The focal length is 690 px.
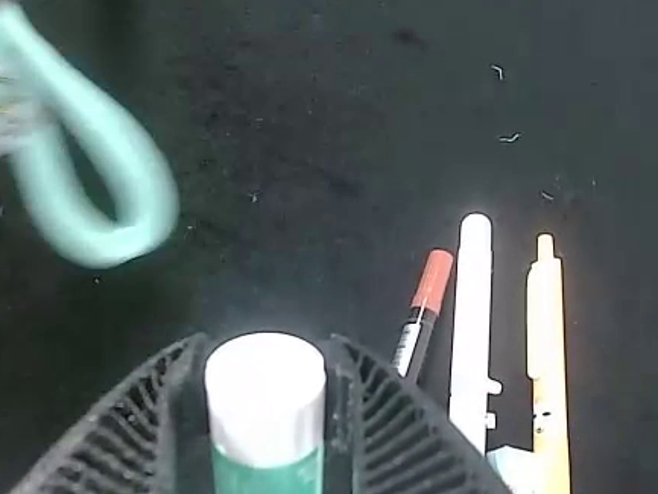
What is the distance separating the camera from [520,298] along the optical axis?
261 mm

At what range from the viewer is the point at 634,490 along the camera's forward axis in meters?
0.23

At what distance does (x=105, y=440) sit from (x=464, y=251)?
0.611ft

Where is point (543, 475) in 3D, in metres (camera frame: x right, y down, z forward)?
(0.068, 0.073, 0.221)

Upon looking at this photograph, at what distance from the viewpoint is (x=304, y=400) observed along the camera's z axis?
11.7cm

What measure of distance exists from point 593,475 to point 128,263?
177 millimetres

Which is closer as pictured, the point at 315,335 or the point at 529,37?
the point at 315,335

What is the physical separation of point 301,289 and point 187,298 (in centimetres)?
4.1

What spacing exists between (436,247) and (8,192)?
0.16m

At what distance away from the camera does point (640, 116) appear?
12.31 inches

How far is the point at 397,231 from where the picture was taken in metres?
0.27

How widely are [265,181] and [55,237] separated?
0.08m

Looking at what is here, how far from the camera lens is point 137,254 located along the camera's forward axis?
24.7 centimetres

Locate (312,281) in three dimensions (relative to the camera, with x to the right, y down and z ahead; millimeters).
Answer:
(-6, 13, 253)

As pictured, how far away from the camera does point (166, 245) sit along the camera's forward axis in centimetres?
25.2

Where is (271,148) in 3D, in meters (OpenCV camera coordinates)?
(-0.023, -0.040, 0.279)

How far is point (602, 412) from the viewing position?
24.4 cm

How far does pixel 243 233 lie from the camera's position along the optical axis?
10.18 inches

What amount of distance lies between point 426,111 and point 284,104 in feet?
0.20
